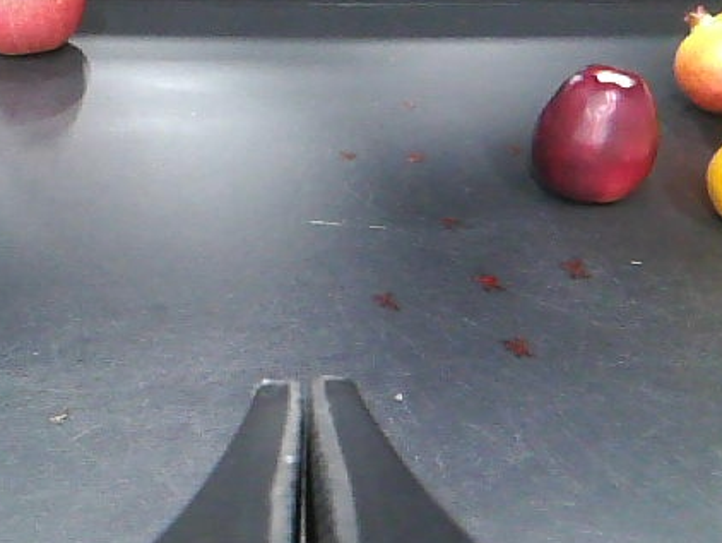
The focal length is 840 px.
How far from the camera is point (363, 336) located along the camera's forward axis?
46.1 cm

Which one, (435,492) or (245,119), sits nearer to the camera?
(435,492)

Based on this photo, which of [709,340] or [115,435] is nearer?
[115,435]

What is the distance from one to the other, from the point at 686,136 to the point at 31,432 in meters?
0.516

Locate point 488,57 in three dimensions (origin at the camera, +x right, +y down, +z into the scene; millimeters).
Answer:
(113, -191, 754)

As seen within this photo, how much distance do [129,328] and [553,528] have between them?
0.234 metres

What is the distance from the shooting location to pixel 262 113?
0.649 m

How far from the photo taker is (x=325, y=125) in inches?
25.17

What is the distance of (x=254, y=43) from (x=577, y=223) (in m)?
0.346

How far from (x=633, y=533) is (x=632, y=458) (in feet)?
0.136

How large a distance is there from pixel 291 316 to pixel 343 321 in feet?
0.094

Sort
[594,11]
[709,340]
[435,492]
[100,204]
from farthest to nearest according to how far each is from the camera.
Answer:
[594,11] > [100,204] > [709,340] > [435,492]

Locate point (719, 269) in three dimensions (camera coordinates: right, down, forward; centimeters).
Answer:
(21.6, -0.2, 53.4)

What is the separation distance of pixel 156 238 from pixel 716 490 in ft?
1.080

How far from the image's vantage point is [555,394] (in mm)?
440

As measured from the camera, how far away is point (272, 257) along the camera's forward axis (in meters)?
0.509

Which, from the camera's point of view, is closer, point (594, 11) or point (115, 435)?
point (115, 435)

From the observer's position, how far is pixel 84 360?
42.9 centimetres

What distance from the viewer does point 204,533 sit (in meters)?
0.078

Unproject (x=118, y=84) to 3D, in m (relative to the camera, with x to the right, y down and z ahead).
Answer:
(-0.196, -0.151, 0.667)

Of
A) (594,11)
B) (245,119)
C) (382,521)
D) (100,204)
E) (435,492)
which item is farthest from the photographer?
(594,11)

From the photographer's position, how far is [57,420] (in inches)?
15.63

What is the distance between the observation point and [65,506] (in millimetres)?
362
